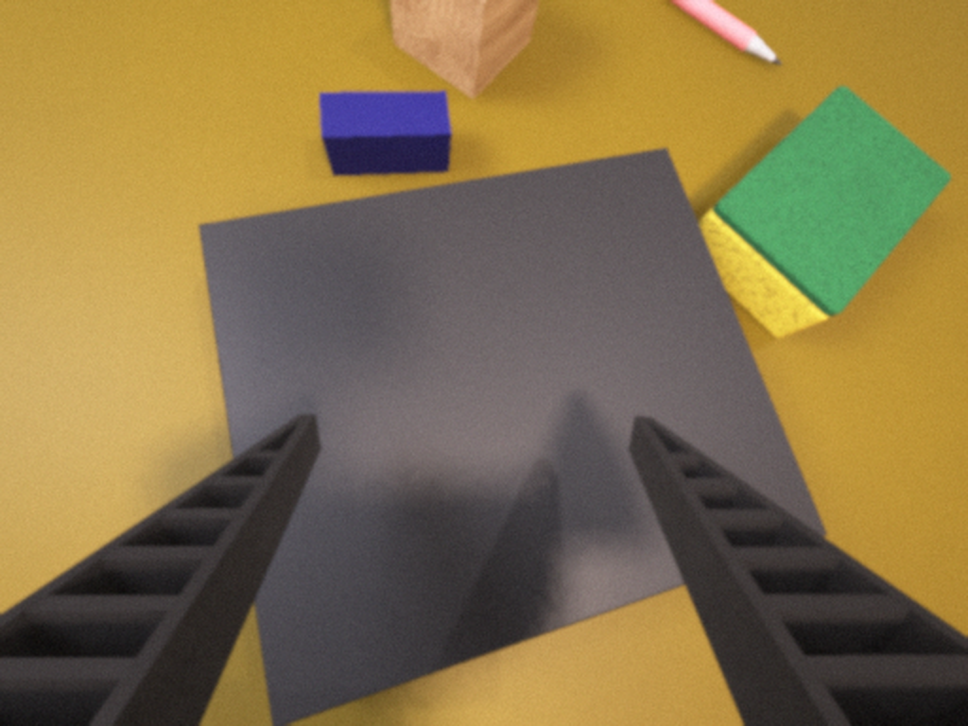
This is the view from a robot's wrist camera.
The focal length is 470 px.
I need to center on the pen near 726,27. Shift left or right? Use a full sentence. To bring the tool in line with the pen near 726,27, nudge it right.
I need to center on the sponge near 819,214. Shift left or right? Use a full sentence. To bring the tool in line with the sponge near 819,214, nudge it right.
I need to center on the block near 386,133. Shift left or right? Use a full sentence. To bring the tool in line with the block near 386,133, nudge it left.
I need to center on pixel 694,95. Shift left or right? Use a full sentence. To bring the tool in line with pixel 694,95, nudge it right.
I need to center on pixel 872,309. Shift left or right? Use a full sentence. To bring the tool in line with pixel 872,309, nudge it right.
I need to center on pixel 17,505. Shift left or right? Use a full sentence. To bring the tool in line with pixel 17,505, nudge it left.
